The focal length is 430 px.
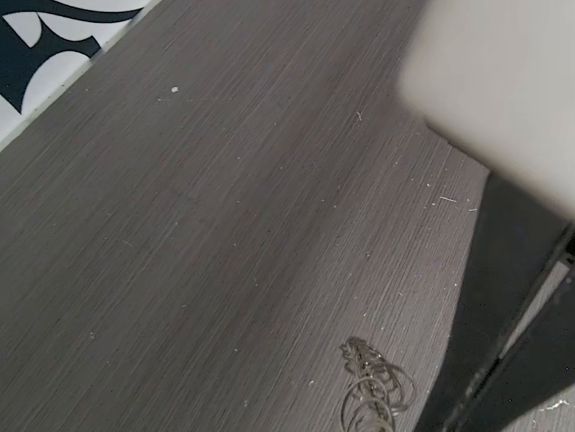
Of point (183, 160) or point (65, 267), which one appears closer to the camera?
point (65, 267)

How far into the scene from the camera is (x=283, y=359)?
0.374 m

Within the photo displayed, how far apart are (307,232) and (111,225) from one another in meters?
0.189

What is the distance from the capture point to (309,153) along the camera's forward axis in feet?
1.541

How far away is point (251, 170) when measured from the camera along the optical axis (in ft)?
1.556

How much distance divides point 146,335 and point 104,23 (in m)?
0.394

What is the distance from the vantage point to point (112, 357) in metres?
0.409

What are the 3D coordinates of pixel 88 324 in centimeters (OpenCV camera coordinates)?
(-16.3, 8.9, 42.9)

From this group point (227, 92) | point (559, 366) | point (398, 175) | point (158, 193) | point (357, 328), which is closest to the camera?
point (559, 366)

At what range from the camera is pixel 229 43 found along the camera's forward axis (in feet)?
1.873

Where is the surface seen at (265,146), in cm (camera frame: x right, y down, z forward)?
(-1.6, -6.9, 48.6)

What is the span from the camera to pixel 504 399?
3.34 inches

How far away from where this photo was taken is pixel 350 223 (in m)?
0.421

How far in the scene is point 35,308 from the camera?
448 millimetres

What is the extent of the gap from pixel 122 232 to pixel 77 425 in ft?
0.525

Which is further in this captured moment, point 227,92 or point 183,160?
point 227,92

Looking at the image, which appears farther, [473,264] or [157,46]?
[157,46]

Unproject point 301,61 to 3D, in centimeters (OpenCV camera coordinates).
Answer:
(2.3, -17.1, 53.7)

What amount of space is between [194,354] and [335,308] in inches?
4.85

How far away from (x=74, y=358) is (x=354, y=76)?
376 millimetres

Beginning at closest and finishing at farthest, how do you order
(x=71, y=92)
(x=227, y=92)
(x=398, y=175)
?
1. (x=398, y=175)
2. (x=227, y=92)
3. (x=71, y=92)

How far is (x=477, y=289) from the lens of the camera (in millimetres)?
89

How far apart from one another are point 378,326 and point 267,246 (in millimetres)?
129
